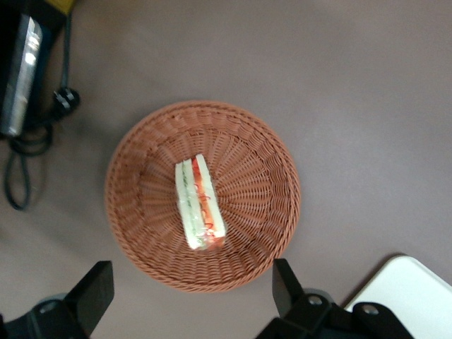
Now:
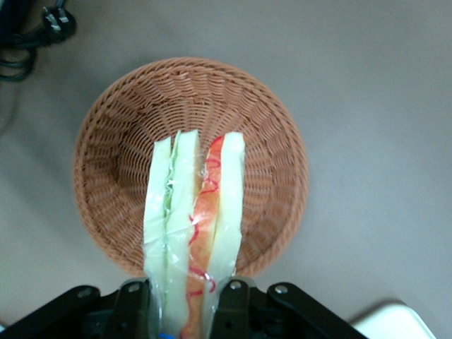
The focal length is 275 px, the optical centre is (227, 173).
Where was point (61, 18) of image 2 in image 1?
[67, 95]
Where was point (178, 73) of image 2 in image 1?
[173, 116]
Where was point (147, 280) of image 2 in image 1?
on the gripper
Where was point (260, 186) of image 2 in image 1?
[261, 188]
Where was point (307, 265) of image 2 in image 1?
[316, 243]
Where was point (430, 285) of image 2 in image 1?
[420, 233]
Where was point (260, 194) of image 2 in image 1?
[263, 195]
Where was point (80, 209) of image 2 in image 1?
[121, 245]
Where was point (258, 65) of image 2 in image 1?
[234, 92]
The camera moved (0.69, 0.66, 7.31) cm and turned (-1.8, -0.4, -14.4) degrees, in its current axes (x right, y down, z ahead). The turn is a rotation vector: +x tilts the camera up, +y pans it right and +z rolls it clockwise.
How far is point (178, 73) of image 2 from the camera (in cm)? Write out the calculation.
In image 1: (173, 116)
Lens distortion: small
Corrected for the turn = (173, 116) rotated by (1.8, 0.4, 14.4) degrees = (192, 96)
Shift in y = 96 - 73 = 23 px
Pixels from centre = 96 - 173 = -77 px
Depth = (focal length · move down - pixels from centre · move ahead) / shift = (275 · 0.66 - (-77) · 7.31) / 23 = (181.5 - (-562.87)) / 23 = 744.37 / 23 = 32.4 cm
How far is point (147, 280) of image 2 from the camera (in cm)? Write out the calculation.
In image 1: it moves with the camera, so can't triangulate
Depth ≈ 12.1 cm
